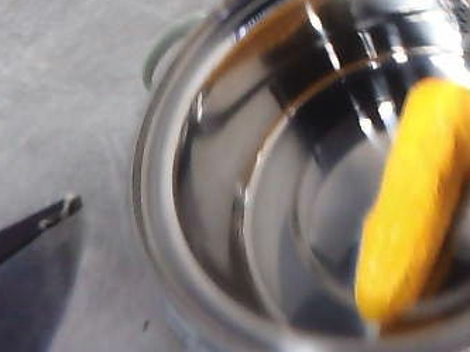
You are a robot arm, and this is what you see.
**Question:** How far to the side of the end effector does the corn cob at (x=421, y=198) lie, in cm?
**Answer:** right by 5.3

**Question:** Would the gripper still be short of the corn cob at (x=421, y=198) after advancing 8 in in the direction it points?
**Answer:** Nope.

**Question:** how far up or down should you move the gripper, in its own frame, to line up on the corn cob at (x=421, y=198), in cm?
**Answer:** down by 8.8

